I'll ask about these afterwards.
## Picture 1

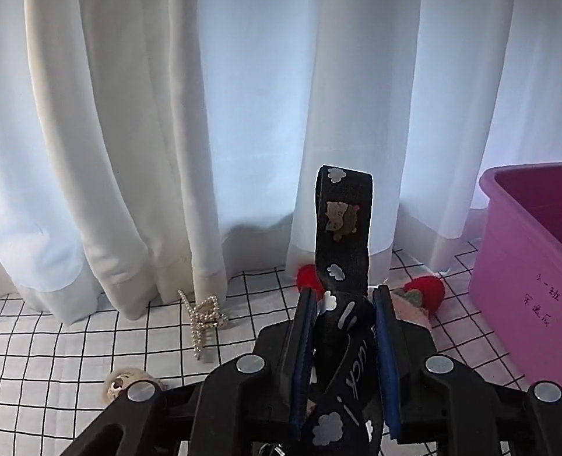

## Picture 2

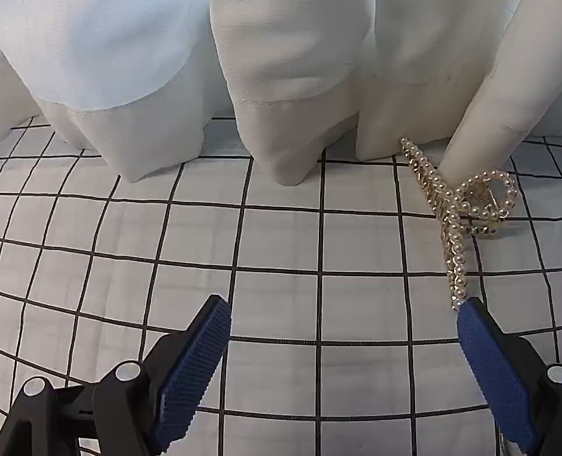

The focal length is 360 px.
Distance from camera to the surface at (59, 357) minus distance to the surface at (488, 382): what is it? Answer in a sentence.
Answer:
The surface at (59, 357) is farther by 8.8 centimetres.
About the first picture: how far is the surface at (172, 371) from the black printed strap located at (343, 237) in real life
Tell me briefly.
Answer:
About 33.7 centimetres.
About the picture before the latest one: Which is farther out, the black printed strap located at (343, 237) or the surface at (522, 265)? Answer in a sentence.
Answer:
The farther one is the surface at (522, 265).
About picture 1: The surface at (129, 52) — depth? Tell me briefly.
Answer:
28.6 centimetres.
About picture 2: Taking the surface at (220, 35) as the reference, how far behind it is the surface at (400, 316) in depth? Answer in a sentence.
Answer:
It's 3.2 centimetres farther away.
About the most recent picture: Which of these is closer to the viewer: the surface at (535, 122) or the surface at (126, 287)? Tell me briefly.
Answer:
Going with the surface at (535, 122).
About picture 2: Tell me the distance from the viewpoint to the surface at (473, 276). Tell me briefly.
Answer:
Approximately 17.9 centimetres.
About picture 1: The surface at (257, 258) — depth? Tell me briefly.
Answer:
50.1 centimetres, roughly.
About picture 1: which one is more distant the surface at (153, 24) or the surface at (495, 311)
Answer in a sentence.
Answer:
The farther one is the surface at (495, 311).
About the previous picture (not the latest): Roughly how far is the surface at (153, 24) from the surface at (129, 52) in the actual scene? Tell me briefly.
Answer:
Somewhere around 3.3 centimetres.
